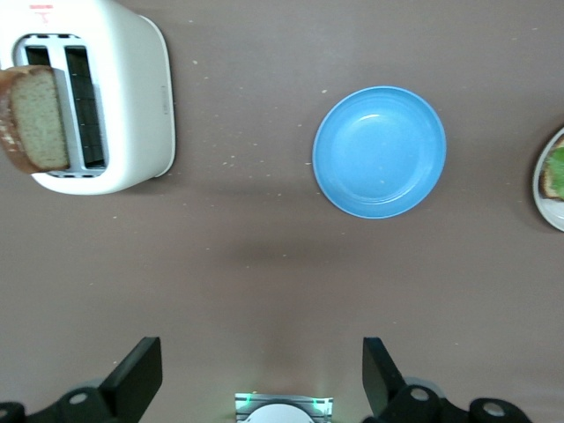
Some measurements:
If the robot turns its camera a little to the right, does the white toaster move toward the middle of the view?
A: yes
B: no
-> B
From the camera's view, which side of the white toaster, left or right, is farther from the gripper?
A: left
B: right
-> A
